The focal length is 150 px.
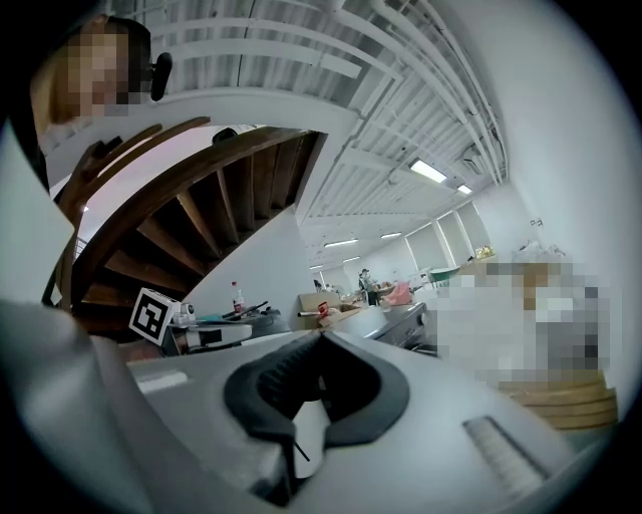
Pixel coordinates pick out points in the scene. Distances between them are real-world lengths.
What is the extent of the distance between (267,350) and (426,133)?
2.73 m

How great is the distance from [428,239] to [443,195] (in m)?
1.97

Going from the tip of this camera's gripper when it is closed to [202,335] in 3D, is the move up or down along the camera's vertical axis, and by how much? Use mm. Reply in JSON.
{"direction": "down", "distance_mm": 66}

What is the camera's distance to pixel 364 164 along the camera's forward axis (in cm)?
173.8

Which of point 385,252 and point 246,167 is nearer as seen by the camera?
point 246,167

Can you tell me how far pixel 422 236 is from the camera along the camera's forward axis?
210.01 inches

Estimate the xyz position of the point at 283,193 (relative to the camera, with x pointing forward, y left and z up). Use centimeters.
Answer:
(185.6, 49.6, 81.8)

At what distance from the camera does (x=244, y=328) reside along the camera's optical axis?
0.705 feet

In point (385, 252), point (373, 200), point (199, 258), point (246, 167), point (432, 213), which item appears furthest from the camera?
point (385, 252)

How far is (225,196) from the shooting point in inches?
40.08

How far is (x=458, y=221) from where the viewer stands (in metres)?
4.21

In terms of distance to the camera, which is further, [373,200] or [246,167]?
[373,200]

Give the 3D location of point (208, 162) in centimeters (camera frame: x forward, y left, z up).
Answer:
(67.0, 65.6, 54.4)

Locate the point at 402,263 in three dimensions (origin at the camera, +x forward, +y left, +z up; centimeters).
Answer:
(574.1, -332.2, -30.8)

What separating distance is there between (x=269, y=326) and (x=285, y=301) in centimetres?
138.1

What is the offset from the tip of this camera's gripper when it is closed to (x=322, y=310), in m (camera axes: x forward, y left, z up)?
(1.341, -0.018, -0.490)

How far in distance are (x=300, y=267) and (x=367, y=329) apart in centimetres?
155.9

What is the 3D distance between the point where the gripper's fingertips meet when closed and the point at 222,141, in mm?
1221

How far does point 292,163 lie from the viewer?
55.85 inches

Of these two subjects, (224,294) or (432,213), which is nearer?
(224,294)

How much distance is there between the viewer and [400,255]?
5798 millimetres

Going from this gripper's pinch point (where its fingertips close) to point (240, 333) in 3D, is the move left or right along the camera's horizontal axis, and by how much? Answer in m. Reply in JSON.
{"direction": "left", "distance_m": 0.121}

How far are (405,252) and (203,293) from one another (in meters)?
6.38

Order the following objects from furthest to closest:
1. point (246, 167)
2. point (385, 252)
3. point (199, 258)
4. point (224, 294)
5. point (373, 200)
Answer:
point (385, 252) > point (373, 200) > point (224, 294) > point (199, 258) > point (246, 167)

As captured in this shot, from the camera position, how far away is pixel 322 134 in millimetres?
1254

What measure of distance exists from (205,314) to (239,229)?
44.05 inches

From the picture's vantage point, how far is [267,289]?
186.2 centimetres
